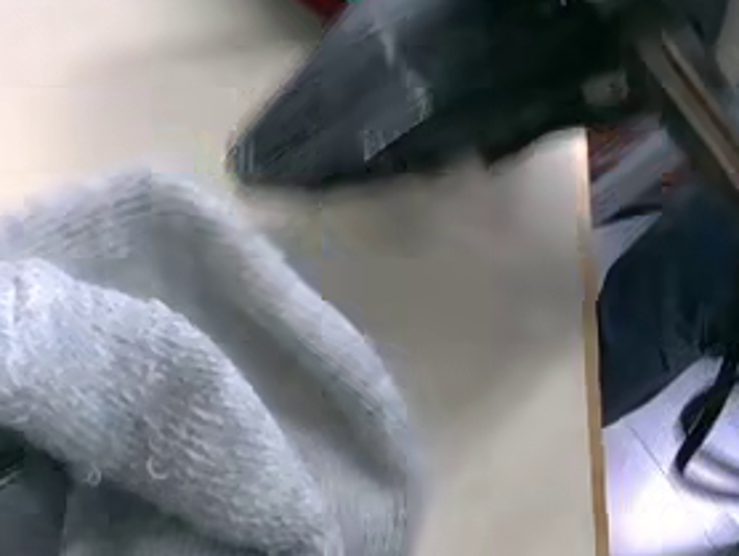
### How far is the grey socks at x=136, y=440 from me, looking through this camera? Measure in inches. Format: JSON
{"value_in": 3.8}

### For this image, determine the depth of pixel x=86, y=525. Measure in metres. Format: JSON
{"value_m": 0.099}

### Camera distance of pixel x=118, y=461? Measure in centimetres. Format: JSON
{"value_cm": 9.5}

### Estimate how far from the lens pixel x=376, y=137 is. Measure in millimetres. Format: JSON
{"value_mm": 184}

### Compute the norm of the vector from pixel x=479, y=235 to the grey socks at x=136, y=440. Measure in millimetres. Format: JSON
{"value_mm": 170}

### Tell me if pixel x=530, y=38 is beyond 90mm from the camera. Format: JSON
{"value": true}

